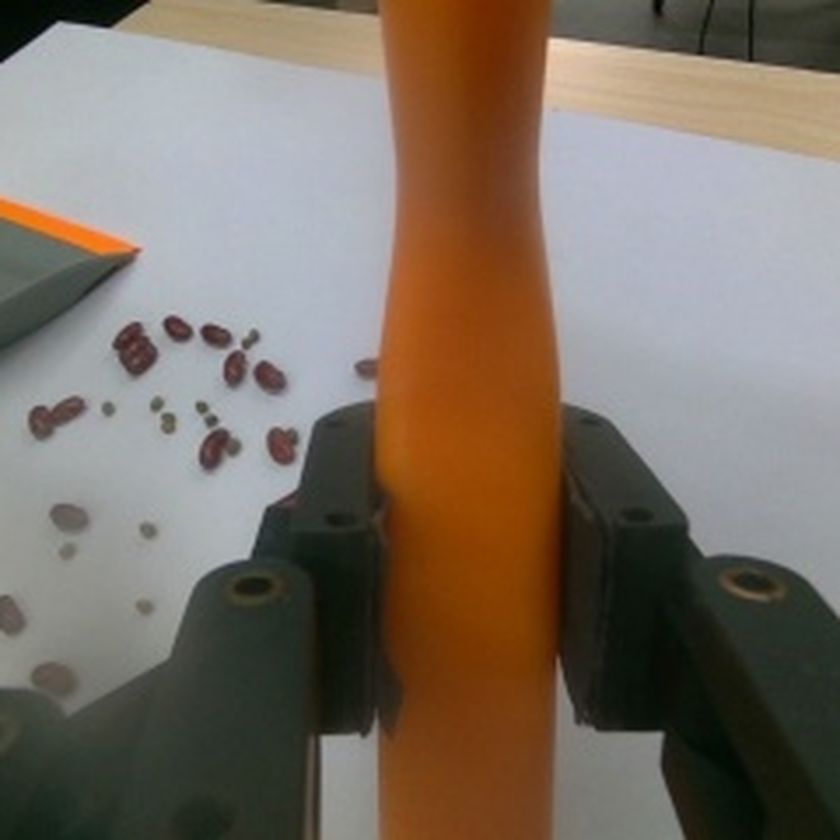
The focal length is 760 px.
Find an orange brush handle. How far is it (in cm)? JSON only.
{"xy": [467, 372], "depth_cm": 8.3}
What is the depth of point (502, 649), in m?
0.085
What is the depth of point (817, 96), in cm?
37.5
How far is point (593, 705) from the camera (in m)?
0.081
